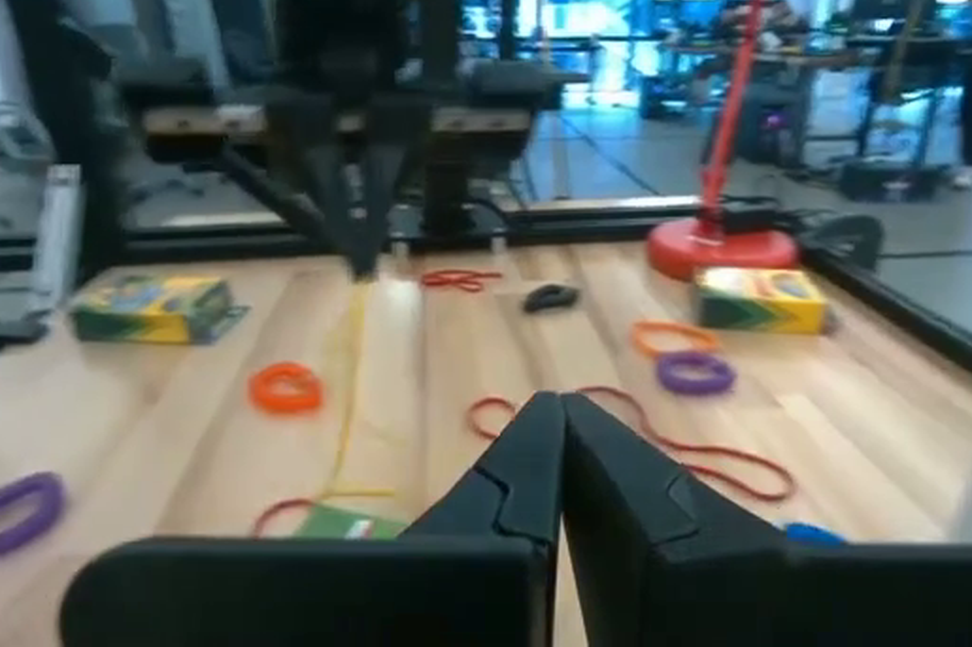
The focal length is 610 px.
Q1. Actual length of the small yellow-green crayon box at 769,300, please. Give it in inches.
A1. 4.0

